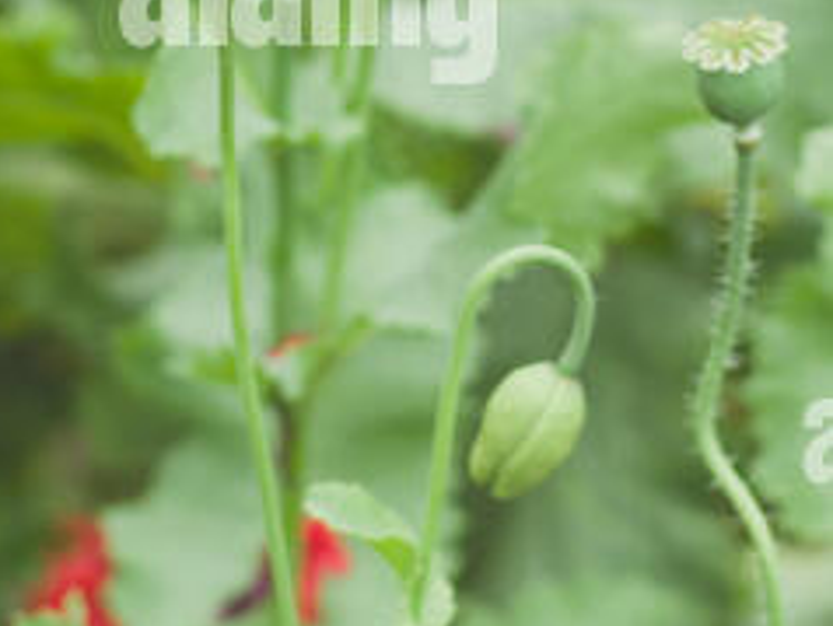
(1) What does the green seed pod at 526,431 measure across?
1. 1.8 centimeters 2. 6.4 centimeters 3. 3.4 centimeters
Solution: 1. 1.8 centimeters
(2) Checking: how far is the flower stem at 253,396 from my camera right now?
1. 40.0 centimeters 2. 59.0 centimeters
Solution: 2. 59.0 centimeters
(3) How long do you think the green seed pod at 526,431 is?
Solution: 2.5 centimeters
